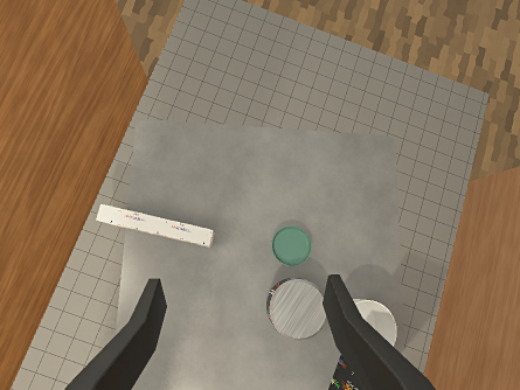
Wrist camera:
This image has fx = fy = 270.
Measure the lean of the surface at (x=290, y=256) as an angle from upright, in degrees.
89°
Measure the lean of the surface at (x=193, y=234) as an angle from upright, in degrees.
89°
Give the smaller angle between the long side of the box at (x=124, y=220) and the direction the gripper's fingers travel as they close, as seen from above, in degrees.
14°
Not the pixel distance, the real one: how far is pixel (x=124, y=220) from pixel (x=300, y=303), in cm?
26.9 cm
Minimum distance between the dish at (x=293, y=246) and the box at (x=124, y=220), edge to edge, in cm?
9.0 cm
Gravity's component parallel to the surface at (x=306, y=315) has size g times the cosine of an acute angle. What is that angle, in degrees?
90°
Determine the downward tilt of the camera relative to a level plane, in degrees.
75°
